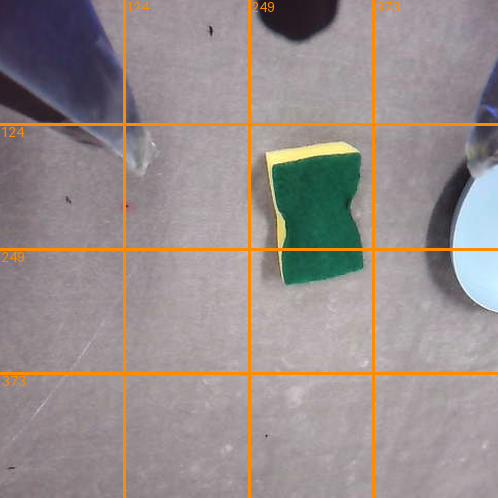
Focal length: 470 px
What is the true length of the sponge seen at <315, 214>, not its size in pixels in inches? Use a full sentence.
The span of the sponge seen at <315, 214> along its longest direction is 4.1 inches.

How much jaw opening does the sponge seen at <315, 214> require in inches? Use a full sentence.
Measured across, the sponge seen at <315, 214> comes to 2.2 inches.

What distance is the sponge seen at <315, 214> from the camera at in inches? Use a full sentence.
Along the camera's viewing axis, the sponge seen at <315, 214> is 13.6 inches out.

